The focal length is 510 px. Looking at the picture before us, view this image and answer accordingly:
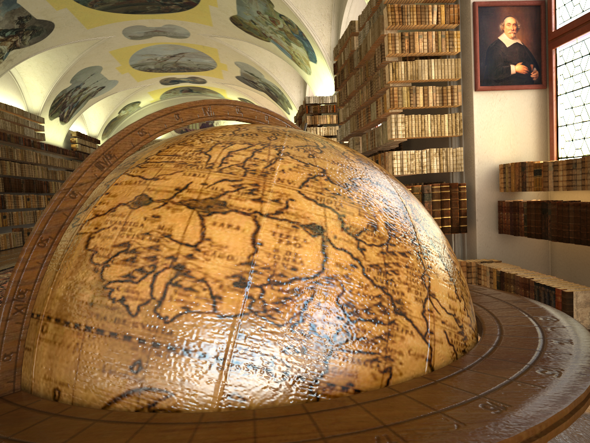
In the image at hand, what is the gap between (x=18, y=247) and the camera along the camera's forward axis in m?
16.8

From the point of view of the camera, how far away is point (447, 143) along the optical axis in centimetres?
650

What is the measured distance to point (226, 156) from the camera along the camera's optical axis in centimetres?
81

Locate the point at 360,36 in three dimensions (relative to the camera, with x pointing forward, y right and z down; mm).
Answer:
(7450, 962, -2842)

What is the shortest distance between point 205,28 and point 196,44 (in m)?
2.35

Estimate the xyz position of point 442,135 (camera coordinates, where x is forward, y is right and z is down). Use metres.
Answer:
(5.90, 1.71, -1.11)

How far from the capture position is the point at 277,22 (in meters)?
14.6

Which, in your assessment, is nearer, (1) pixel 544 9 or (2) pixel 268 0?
(1) pixel 544 9

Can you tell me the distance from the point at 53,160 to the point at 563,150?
2039 centimetres

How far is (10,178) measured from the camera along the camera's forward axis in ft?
56.5

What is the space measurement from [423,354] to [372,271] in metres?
0.14

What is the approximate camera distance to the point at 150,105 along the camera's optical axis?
3038 cm

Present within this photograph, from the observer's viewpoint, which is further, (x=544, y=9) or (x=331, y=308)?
(x=544, y=9)

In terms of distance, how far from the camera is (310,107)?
1355 cm

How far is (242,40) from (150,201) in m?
18.7

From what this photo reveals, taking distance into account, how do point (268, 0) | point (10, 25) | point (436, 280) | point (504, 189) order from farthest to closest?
point (10, 25), point (268, 0), point (504, 189), point (436, 280)

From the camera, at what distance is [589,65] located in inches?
206

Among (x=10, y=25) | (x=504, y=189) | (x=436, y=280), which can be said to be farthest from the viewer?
(x=10, y=25)

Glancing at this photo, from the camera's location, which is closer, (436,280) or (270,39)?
(436,280)

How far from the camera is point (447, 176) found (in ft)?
21.5

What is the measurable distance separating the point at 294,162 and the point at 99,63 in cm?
2259

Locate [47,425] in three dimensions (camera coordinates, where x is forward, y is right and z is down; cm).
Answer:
(61, -30, 23)

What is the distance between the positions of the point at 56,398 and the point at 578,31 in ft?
19.9
